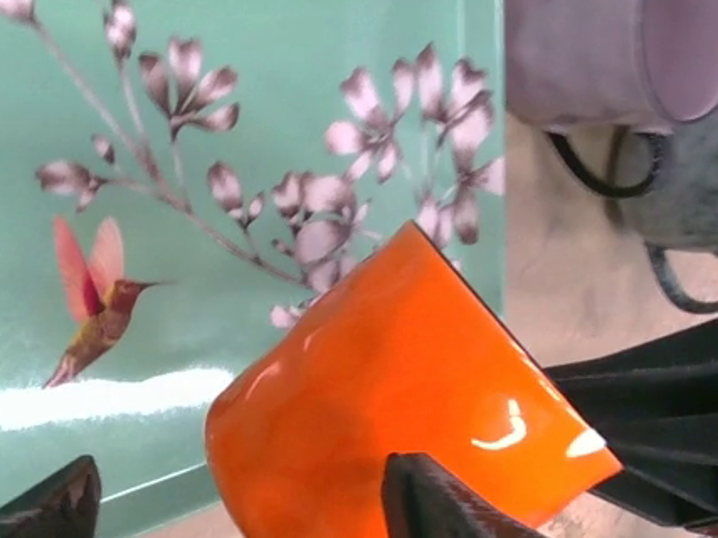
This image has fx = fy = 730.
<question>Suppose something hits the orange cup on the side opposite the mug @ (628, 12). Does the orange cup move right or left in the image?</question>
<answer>right</answer>
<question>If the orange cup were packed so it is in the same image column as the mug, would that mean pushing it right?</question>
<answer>yes</answer>
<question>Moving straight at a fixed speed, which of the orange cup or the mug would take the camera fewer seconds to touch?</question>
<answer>the orange cup</answer>
